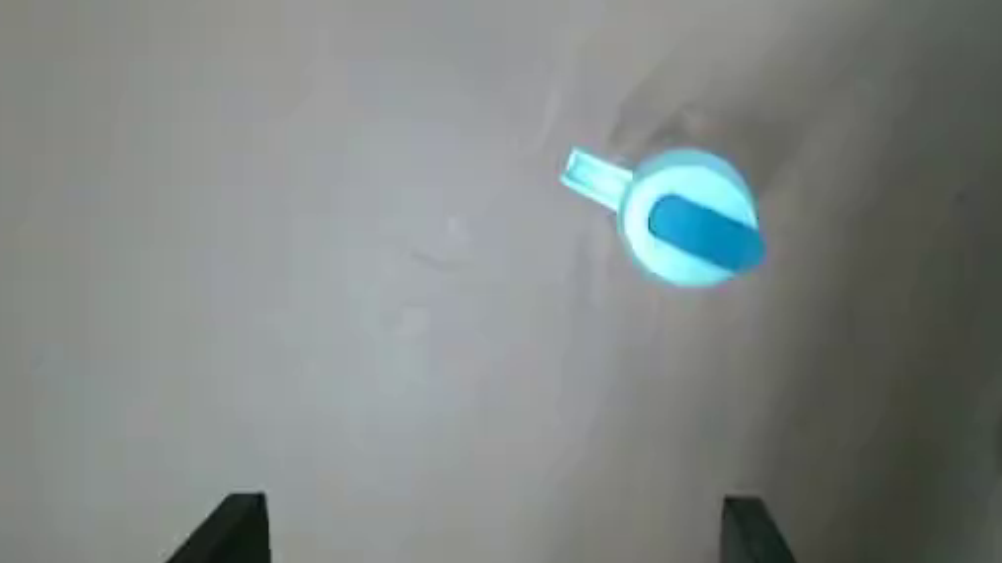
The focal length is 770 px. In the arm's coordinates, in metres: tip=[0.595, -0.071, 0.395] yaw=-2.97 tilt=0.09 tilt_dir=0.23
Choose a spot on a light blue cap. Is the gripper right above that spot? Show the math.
Light blue cap: pixel (694, 216)
Spot straight below the gripper: (590, 258)
Gap right in the image ≈ 0.056 m
Gap up in the image ≈ 0.045 m
Image right, in the arm's axes = (cos(yaw), sin(yaw)) = (cos(-2.97), sin(-2.97)) = (-0.985, -0.171)
Image up, in the arm's axes = (-sin(yaw), cos(yaw)) = (0.171, -0.985)
Move = gap right × image right + gap up × image up = 0.056 × (-0.985, -0.171) + 0.045 × (0.171, -0.985) = (-0.047, -0.054) m
New position = tip + move = (0.595, -0.071) + (-0.047, -0.054) = (0.548, -0.125) m
Length of the move = √((-0.047)² + (-0.054)²) = 0.072 m
Lined up (within 0.02 m)? 0.072 ≥ 0.02, so no
